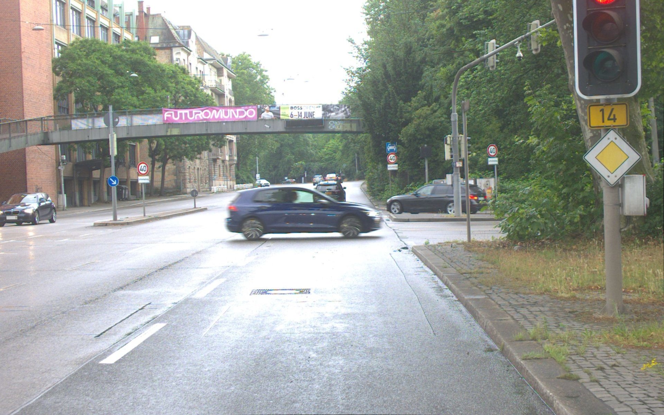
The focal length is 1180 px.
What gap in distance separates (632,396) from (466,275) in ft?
31.6

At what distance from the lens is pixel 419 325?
12.5 meters

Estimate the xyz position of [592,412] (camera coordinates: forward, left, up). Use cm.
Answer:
(740, -164, -130)

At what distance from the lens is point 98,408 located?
7.94 m

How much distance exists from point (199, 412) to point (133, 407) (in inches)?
19.0

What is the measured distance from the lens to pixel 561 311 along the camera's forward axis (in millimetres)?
12483

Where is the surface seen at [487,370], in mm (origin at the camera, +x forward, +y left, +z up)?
(9601, -1276, -1344)

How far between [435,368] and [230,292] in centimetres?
735

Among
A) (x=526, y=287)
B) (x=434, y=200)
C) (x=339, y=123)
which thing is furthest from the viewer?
(x=339, y=123)

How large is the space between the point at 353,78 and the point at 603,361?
64.4 m

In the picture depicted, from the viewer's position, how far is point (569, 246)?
2289 cm

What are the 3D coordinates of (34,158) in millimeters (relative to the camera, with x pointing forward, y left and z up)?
(79709, 19872, 3021)

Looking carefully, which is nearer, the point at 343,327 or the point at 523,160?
the point at 343,327

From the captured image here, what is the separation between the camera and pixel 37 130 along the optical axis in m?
72.4

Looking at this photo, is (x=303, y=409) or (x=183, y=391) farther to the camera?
(x=183, y=391)

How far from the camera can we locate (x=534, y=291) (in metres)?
14.2

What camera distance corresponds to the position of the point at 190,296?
1637 cm

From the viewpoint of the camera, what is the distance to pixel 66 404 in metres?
8.15

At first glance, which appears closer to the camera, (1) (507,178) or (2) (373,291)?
(2) (373,291)

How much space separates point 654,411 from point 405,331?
475 cm

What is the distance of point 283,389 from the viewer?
28.6 ft

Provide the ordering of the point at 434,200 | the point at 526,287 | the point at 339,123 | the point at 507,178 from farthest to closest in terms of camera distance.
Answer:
the point at 339,123 → the point at 507,178 → the point at 434,200 → the point at 526,287

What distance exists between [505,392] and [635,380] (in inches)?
36.2
